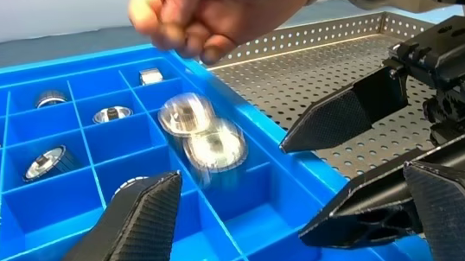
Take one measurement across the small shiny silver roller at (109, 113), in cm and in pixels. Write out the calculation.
Real size: about 3.0 cm
Endpoints: (93, 118), (130, 109)
Size in pixels = sqrt((130 - 93)^2 + (118 - 109)^2) = 38 px
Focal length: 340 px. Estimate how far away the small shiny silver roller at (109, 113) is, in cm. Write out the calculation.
Depth = focal length * real size / size in pixels = 340 * 3.0 / 38 = 26.8 cm
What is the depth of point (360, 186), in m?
0.116
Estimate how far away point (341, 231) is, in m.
0.119
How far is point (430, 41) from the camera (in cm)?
14.7
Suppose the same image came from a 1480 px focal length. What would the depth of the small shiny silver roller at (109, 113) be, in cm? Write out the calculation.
Depth = focal length * real size / size in pixels = 1480 * 3.0 / 38 = 116.8 cm
